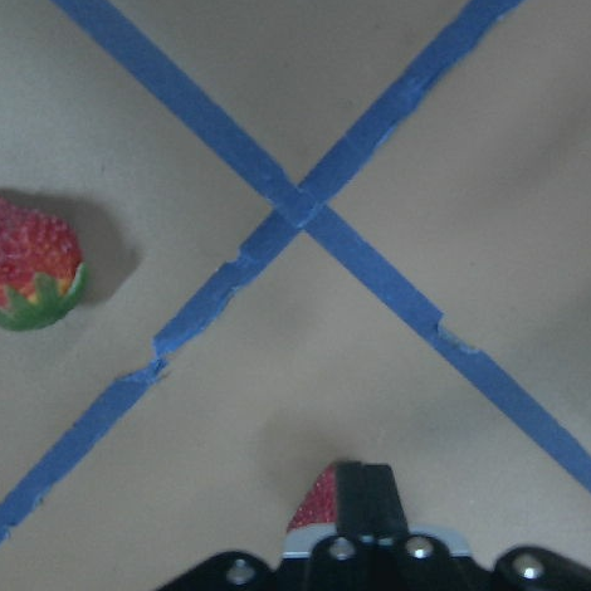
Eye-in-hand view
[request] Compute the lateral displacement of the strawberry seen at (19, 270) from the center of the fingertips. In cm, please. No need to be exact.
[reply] 9 to the left
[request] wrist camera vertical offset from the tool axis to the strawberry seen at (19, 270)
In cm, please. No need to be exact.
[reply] 6 up
